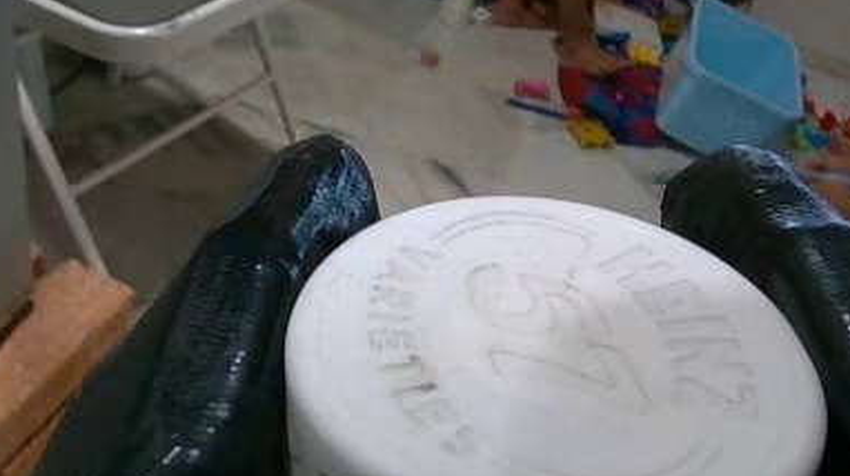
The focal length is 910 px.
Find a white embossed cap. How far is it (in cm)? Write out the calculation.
Position in the image: (559, 417)
Edges: (292, 440), (822, 440)
Apparent span = 822 - 292 = 530 px
Physical span ≈ 3.4 cm
Distance from the camera = focal length · physical span / apparent span = 910 · 3.4 / 530 = 5.8 cm
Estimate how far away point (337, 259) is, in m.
0.071
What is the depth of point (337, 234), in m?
0.079
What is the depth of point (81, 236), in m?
1.020
